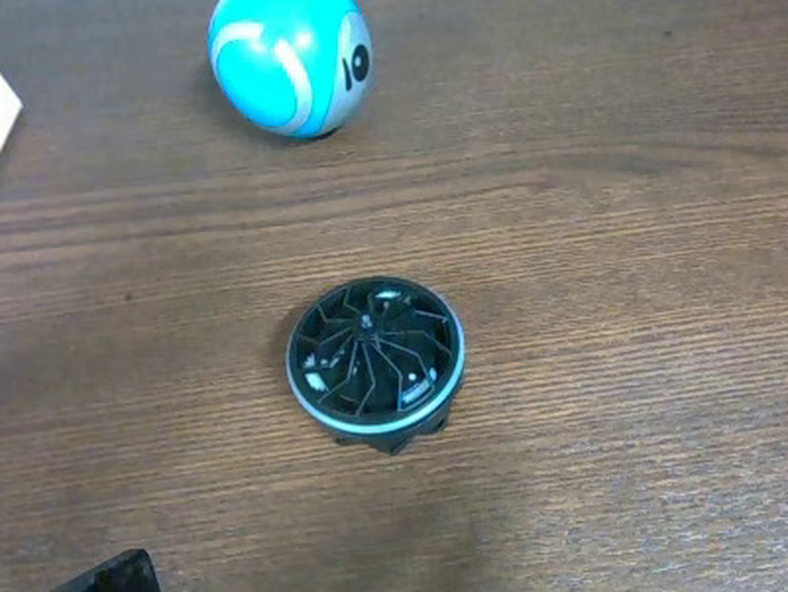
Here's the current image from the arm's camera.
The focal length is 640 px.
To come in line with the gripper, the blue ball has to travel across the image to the right.
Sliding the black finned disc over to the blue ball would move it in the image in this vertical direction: up.
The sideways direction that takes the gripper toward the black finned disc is left.
